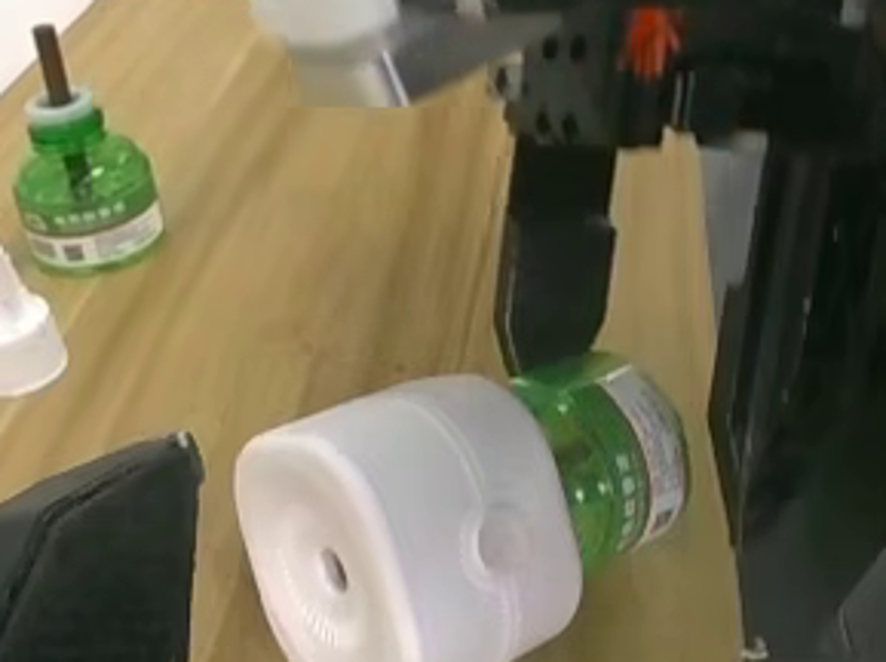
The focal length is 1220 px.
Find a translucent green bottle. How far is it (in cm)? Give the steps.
Position in the image: (611, 427)
Endpoints: (579, 363), (650, 539)
Apparent size = √((650 − 579)² + (539 − 363)²) = 190 px
Real size ≈ 4.0 cm
Distance from the camera = focal length × real size / apparent size = 1220 × 4.0 / 190 = 25.7 cm
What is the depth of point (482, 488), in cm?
22.3
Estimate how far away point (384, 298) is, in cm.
36.6
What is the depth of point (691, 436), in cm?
31.0
